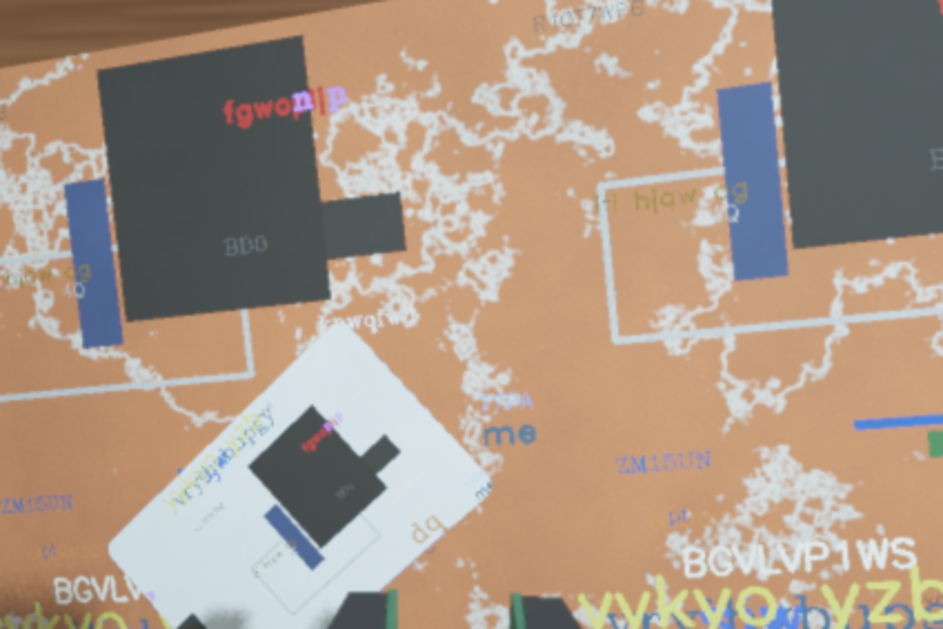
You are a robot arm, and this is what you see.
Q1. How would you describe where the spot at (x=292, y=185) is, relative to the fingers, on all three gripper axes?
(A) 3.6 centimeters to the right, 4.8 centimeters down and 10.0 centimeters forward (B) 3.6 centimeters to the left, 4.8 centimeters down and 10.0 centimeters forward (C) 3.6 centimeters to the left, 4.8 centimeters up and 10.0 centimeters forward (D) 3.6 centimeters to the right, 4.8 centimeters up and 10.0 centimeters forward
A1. (C)

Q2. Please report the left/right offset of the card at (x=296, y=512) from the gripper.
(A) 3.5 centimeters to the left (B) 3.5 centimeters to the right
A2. (A)

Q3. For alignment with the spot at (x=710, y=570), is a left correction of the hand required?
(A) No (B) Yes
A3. (A)

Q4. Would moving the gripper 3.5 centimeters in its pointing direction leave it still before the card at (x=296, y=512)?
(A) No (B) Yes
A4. (B)

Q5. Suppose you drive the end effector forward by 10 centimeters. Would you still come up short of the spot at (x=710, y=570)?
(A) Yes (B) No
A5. (B)

